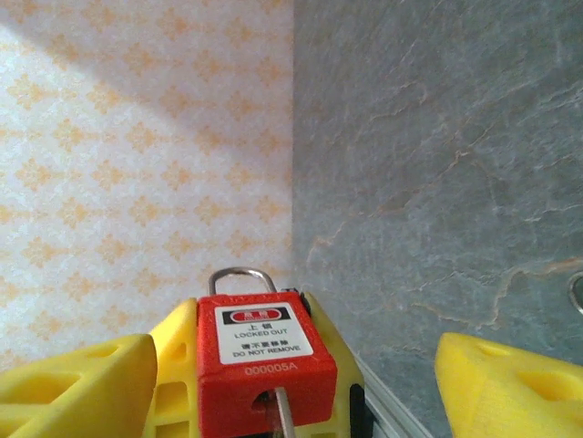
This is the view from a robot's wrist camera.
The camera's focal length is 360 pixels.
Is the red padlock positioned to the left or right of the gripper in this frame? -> Left.
